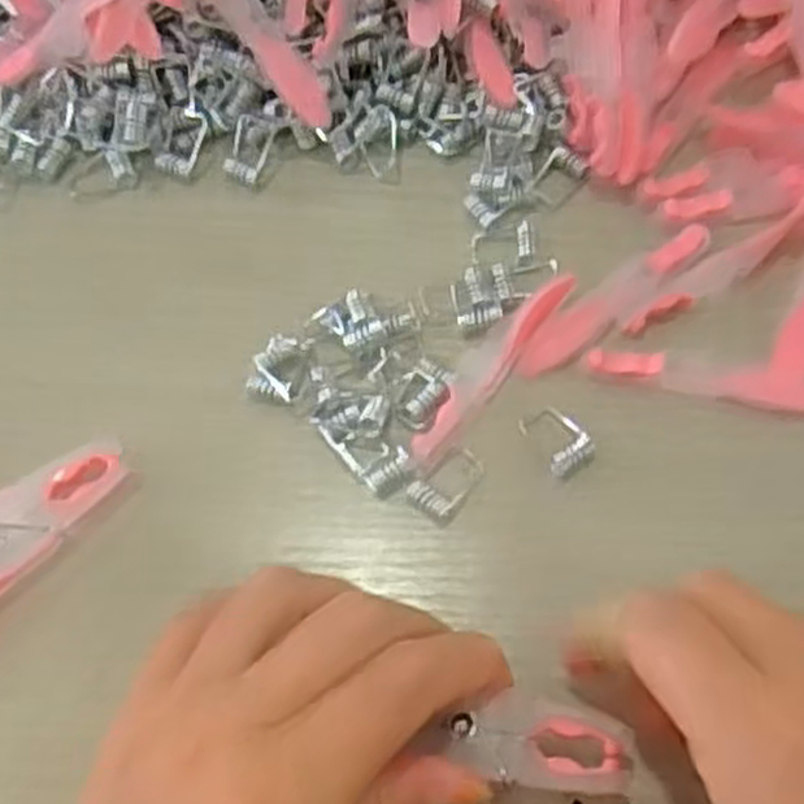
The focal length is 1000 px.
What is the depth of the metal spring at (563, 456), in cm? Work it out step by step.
Opposite edges: (539, 411), (581, 469)
Actual size ≈ 2.2 cm
Size in pixels = sqrt((581 - 539)^2 + (469 - 411)^2) = 72 px
Distance = focal length * actual size / size in pixels = 1000 * 2.2 / 72 = 30.6 cm
